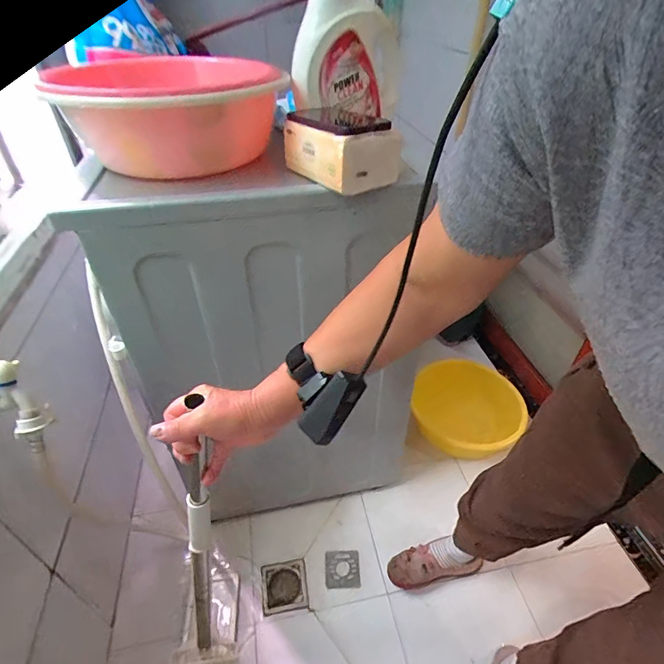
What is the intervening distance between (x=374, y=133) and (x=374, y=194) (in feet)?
0.27

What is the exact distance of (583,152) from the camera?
0.631ft

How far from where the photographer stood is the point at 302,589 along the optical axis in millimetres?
964

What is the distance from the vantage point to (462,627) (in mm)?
899

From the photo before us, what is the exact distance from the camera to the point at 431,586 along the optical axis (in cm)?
95.3

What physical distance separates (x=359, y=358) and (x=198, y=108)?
397mm

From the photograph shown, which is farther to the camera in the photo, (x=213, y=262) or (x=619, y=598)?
(x=619, y=598)

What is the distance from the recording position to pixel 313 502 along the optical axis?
110.8cm

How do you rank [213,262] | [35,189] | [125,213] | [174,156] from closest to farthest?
[125,213] → [213,262] → [174,156] → [35,189]

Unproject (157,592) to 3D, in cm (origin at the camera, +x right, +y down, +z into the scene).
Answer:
(-38.7, 57.8, 91.5)

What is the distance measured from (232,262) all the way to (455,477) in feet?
2.91

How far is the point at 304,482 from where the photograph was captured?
103.6cm

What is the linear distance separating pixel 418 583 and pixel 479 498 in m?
0.28

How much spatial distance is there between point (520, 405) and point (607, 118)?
3.454ft

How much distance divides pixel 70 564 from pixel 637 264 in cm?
103.3

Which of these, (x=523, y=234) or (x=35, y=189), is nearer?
(x=523, y=234)

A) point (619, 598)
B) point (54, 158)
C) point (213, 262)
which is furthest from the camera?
point (54, 158)

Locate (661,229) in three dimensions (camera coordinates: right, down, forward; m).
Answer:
(0.143, -0.044, 0.179)

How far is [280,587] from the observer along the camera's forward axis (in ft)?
3.17

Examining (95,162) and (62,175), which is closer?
(95,162)

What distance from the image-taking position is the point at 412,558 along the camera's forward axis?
94.7cm

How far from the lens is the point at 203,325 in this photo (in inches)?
26.43

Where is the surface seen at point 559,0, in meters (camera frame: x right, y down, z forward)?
(0.093, -0.135, 0.169)
